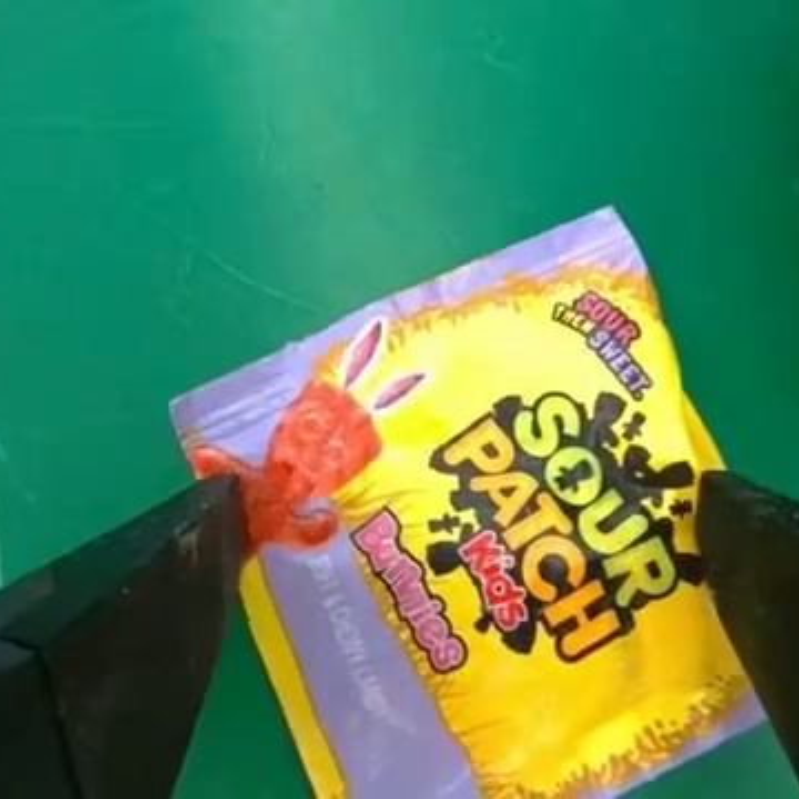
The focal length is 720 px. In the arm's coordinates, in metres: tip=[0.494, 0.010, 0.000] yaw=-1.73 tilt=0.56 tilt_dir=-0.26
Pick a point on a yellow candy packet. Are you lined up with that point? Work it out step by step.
Yellow candy packet: pixel (467, 444)
Going straight down, the gripper lands at: (465, 517)
Error right in the picture: about 0.000 m
Error up in the picture: about 0.011 m
Picture right, in the arm's axes = (cos(yaw), sin(yaw)) = (cos(-1.73), sin(-1.73)) = (-0.159, -0.987)
Picture up, in the arm's axes = (-sin(yaw), cos(yaw)) = (0.987, -0.159)
Move = error right * picture right + error up * picture up = 0.000 * (-0.159, -0.987) + 0.011 * (0.987, -0.159) = (0.011, -0.002) m
Target = tip + move = (0.494, 0.010) + (0.011, -0.002) = (0.505, 0.008) m
Distance to move = sqrt(0.011^2 + (-0.002)^2) = 0.011 m
Lined up (within 0.02 m)? 0.011 < 0.02, so yes
